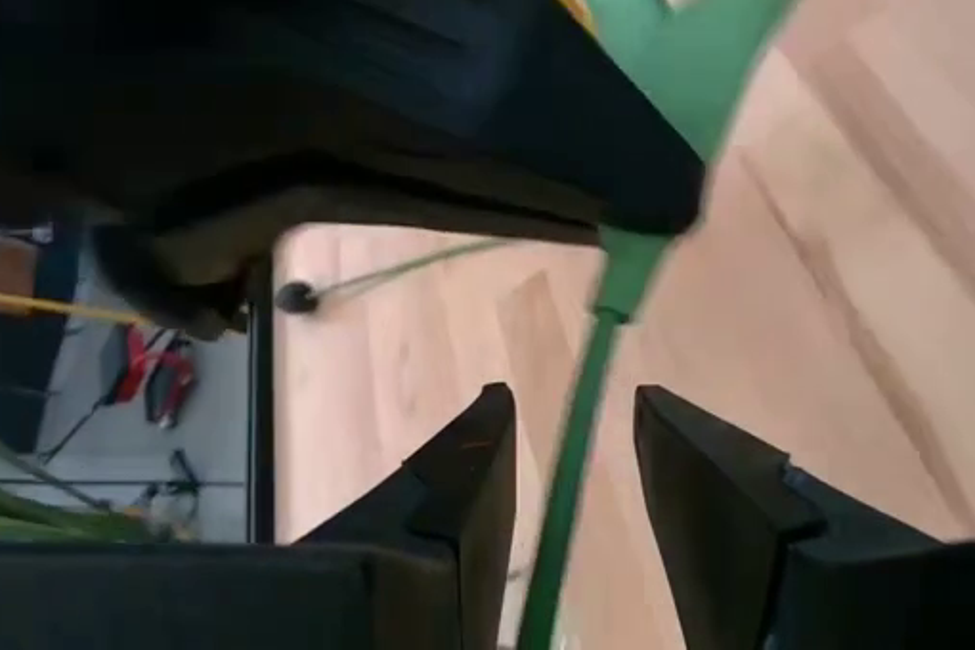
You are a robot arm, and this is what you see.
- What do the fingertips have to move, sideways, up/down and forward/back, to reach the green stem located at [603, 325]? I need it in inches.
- right by 0.0 in / up by 1.0 in / back by 0.7 in
